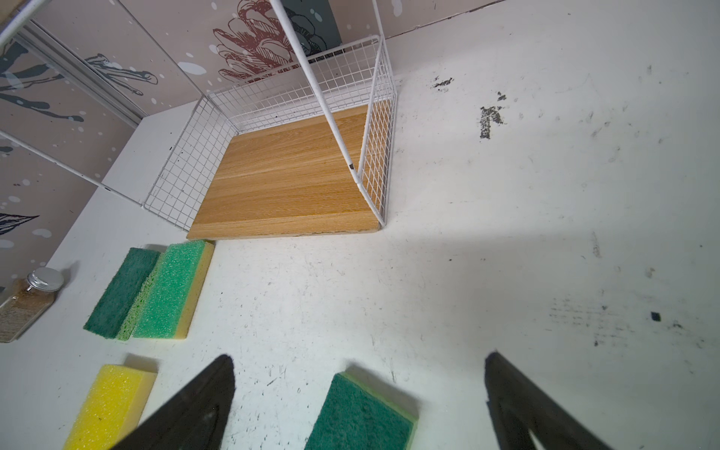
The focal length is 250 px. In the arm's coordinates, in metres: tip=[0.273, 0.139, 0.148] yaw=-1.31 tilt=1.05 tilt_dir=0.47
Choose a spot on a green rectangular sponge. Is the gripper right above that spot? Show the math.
Green rectangular sponge: at (103, 324)
Where the gripper would land: (413, 375)
Error right in the image ≈ -0.404 m
Error up in the image ≈ 0.060 m
Image right, in the arm's axes = (cos(yaw), sin(yaw)) = (cos(-1.31), sin(-1.31)) = (0.258, -0.966)
Image up, in the arm's axes = (-sin(yaw), cos(yaw)) = (0.966, 0.258)
Move = error right × image right + error up × image up = -0.404 × (0.258, -0.966) + 0.060 × (0.966, 0.258) = (-0.046, 0.406) m
Goal = tip + move = (0.273, 0.139) + (-0.046, 0.406) = (0.227, 0.545) m
Length of the move = √((-0.046)² + 0.406²) = 0.409 m
Lined up (within 0.02 m)? 0.409 ≥ 0.02, so no
